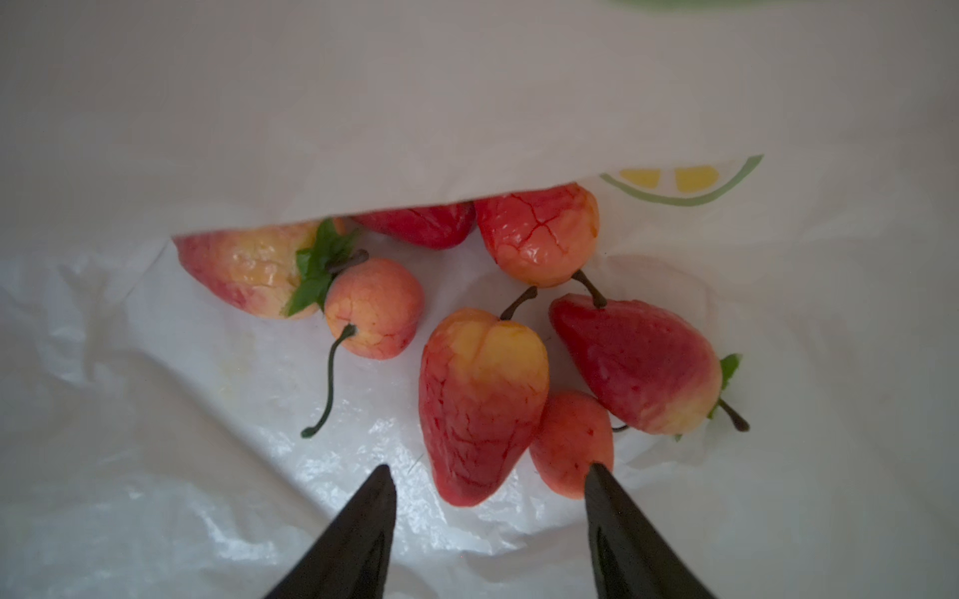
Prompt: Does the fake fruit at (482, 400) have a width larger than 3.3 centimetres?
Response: yes

